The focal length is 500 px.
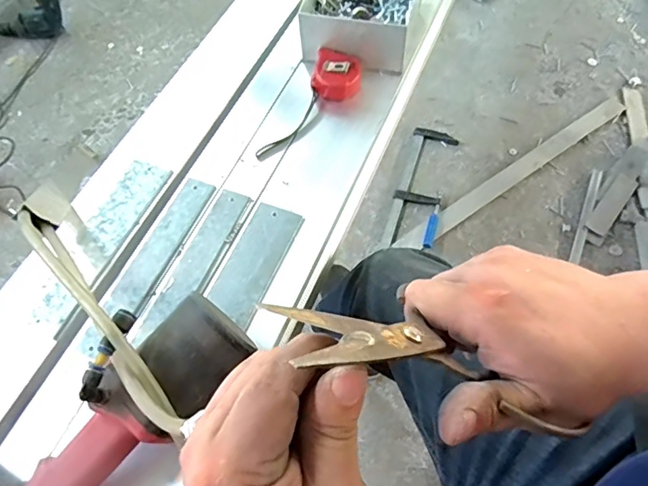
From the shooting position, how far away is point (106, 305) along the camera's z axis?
549mm

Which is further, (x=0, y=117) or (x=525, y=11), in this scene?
(x=525, y=11)

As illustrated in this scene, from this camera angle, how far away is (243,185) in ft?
2.066

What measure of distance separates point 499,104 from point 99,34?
1.270 metres

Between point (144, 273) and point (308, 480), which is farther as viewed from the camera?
point (144, 273)

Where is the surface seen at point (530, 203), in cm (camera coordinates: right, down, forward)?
(52.3, -10.0, 125.2)

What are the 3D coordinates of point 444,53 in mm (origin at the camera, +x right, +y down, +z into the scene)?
(370, -582, 1522)

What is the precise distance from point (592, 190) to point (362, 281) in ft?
3.008

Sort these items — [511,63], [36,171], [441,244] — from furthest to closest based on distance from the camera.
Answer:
[511,63]
[36,171]
[441,244]

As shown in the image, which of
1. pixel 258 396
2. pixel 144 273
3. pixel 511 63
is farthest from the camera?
pixel 511 63

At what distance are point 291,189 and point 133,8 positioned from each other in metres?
1.381

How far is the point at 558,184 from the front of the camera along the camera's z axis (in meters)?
1.277

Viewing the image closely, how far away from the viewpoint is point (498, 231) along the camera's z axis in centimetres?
122.8

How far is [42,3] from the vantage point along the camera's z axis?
152.7cm

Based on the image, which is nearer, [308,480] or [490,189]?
[308,480]

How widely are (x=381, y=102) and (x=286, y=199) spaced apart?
20.4cm

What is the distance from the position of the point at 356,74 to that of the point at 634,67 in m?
1.225

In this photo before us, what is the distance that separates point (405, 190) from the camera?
126.1cm

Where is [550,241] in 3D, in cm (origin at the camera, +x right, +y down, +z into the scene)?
(55.1, -0.2, 120.4)

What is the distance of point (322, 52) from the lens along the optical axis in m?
0.705

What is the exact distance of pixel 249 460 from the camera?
0.580ft

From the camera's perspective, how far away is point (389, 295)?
0.586 m

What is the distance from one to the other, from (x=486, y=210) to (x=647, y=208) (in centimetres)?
40.2
